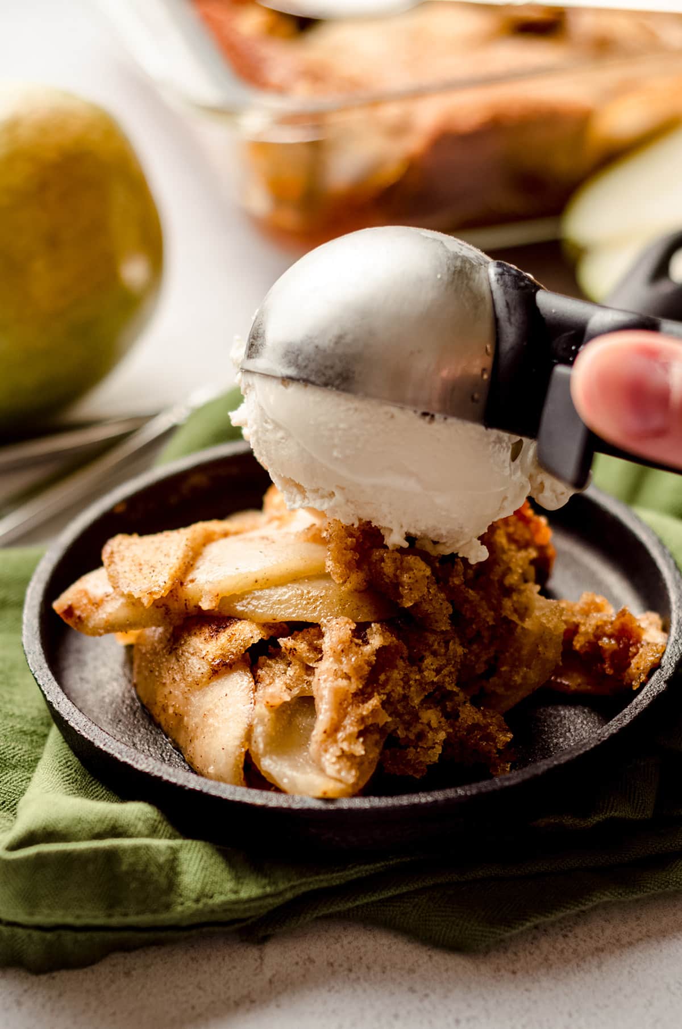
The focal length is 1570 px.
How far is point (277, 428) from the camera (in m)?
0.295
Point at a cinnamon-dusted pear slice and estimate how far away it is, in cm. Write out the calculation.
Location: (252, 605)
Opposite edges: (54, 605), (390, 605)
Apparent size = 390 − 54 = 336 px
Physical size ≈ 6.7 cm
Depth = focal length × physical size / apparent size = 1570 × 6.7 / 336 = 31.3 cm
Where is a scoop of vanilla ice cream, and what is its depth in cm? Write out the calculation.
Location: (390, 464)
Opposite edges: (232, 418), (560, 504)
Apparent size = √((560 − 232)² + (504 − 418)²) = 339 px
Physical size ≈ 6.3 cm
Depth = focal length × physical size / apparent size = 1570 × 6.3 / 339 = 29.2 cm
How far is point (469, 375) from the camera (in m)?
0.278
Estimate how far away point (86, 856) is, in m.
0.287
